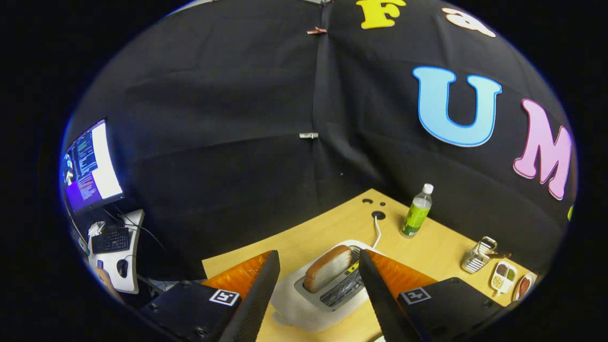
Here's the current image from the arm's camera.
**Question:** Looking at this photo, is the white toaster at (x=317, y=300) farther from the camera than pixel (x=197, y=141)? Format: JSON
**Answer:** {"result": false}

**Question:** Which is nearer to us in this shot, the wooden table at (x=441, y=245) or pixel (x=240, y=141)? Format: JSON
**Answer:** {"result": "wooden table at (x=441, y=245)"}

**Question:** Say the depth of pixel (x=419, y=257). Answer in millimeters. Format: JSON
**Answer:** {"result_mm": 377}

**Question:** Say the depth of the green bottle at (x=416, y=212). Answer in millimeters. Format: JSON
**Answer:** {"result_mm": 439}

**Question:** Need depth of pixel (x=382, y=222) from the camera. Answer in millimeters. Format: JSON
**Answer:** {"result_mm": 559}

